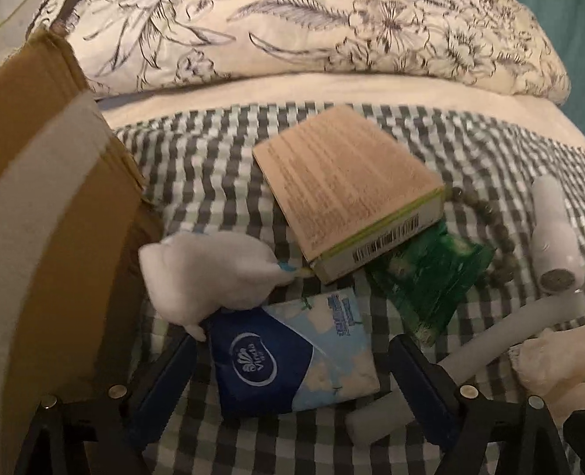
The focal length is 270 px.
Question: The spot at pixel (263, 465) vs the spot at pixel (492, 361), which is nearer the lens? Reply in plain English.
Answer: That would be the spot at pixel (263, 465).

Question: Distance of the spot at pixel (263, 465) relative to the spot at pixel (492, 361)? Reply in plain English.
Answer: My estimate is 5.4 inches.

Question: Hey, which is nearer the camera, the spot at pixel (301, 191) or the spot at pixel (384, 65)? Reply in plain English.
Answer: The spot at pixel (301, 191), it seems.

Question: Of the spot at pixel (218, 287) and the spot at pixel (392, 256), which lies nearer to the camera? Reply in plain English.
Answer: It's the spot at pixel (218, 287).

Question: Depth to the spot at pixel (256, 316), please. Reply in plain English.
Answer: Around 4.8 inches.

